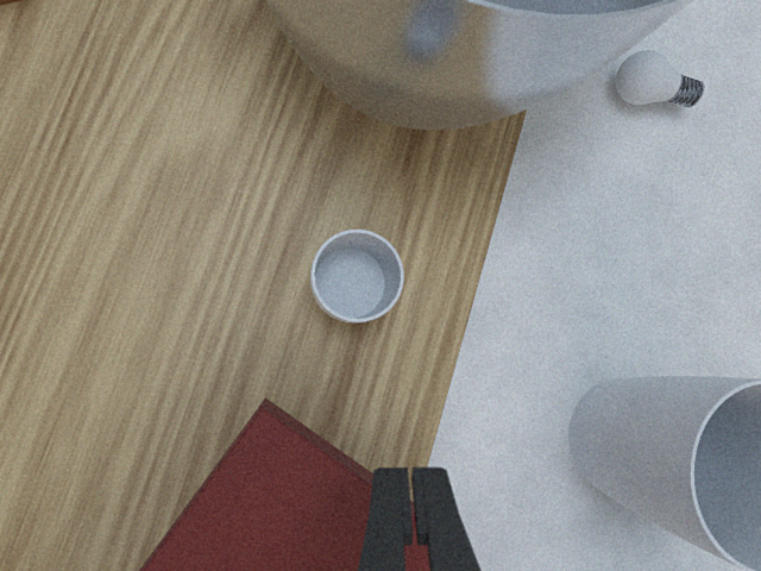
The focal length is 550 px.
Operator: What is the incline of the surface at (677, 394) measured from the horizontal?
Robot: approx. 89°
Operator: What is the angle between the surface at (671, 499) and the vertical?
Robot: approx. 1°
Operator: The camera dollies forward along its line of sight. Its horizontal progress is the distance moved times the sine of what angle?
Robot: approx. 12°
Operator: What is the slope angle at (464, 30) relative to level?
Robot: approx. 90°
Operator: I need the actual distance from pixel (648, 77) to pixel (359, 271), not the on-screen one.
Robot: approx. 17 cm
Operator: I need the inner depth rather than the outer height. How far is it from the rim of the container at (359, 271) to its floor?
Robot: approx. 3 cm
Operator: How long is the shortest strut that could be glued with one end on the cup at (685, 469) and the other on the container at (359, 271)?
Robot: approx. 10 cm
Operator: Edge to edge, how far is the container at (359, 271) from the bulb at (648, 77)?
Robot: approx. 15 cm
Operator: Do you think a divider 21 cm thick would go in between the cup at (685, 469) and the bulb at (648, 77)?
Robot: no
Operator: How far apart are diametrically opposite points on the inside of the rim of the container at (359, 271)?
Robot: approx. 4 cm
